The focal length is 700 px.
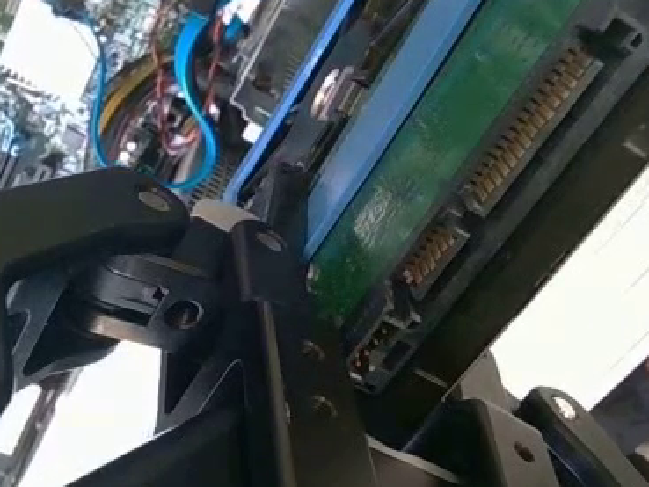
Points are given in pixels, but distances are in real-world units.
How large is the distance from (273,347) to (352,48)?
10.1cm

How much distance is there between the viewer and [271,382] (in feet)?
0.28

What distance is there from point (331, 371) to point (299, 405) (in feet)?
0.04

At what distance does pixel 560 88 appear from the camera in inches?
3.77

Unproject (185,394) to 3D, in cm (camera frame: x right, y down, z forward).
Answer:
(-2.2, 2.4, 11.0)

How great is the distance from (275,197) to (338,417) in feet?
0.23

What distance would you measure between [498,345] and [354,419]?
429 mm

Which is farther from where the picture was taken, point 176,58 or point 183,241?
point 176,58

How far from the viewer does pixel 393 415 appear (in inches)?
4.60

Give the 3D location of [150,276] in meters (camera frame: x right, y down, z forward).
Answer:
(-0.026, 0.005, 0.105)

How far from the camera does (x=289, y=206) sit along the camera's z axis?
14.4 centimetres

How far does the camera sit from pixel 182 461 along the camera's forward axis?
76 mm

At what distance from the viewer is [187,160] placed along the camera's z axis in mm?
361

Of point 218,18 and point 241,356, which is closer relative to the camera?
point 241,356

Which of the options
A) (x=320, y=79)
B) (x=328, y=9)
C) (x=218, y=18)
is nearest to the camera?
(x=320, y=79)

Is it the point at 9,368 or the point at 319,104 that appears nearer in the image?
the point at 9,368

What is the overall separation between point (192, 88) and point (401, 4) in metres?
0.14

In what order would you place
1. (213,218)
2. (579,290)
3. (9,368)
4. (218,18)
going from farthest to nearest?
(579,290)
(218,18)
(213,218)
(9,368)

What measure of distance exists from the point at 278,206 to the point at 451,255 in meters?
0.05

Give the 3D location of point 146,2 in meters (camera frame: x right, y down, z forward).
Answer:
(-0.091, -0.123, 0.356)

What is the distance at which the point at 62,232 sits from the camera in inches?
3.66

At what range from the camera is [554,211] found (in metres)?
0.10

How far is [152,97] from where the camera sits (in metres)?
0.33
